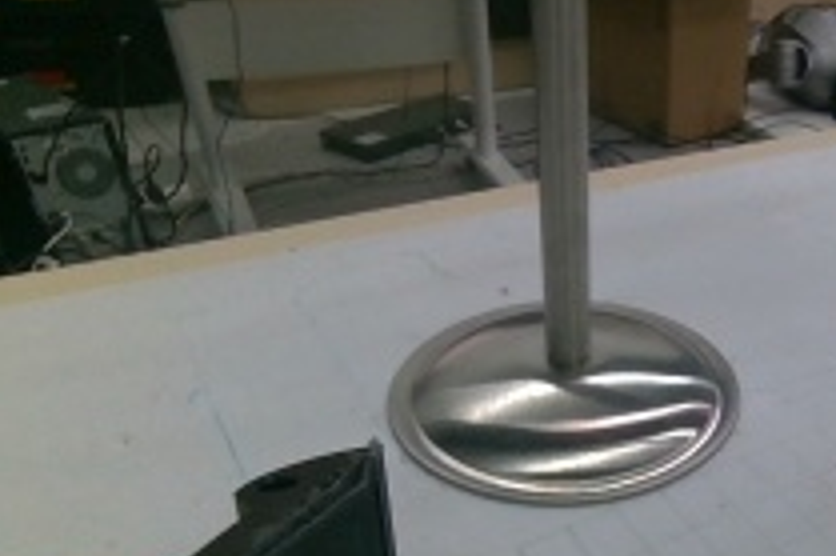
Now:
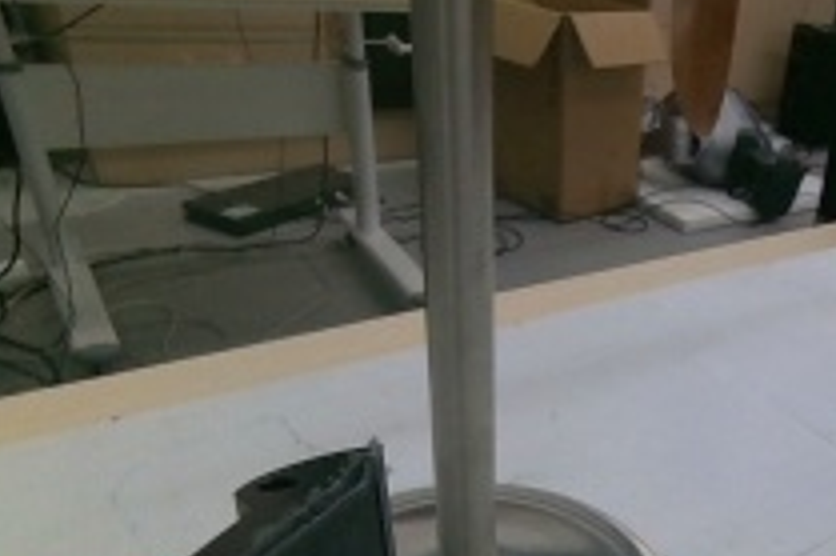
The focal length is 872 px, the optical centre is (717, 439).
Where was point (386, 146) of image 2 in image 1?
[503, 74]
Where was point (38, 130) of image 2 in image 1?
[199, 62]
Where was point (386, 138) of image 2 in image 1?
[503, 66]
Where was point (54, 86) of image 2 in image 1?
[213, 18]
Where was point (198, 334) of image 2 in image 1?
hidden
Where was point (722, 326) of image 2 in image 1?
[798, 192]
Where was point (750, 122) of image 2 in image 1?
out of view
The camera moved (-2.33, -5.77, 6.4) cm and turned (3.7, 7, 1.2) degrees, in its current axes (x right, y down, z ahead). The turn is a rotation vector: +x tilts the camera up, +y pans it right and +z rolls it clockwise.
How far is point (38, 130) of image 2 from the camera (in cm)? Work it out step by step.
Match in image 1: (199, 62)
Lens distortion: too large to triangulate
Depth by eye ~ 146.1 cm
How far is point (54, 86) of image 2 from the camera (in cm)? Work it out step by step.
Match in image 1: (213, 18)
Lens distortion: too large to triangulate
Depth by eye ~ 144.9 cm
